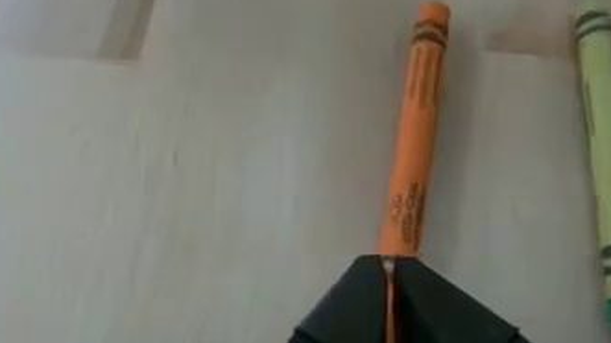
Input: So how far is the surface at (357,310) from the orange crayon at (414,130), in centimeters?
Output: 6.4 centimeters
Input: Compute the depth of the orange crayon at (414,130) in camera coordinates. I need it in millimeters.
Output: 135 millimeters
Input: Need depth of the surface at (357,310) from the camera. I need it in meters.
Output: 0.081 meters
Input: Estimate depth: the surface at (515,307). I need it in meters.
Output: 0.124 meters
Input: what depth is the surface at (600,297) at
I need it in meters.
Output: 0.123 meters
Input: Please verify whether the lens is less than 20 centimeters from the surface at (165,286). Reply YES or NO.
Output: YES
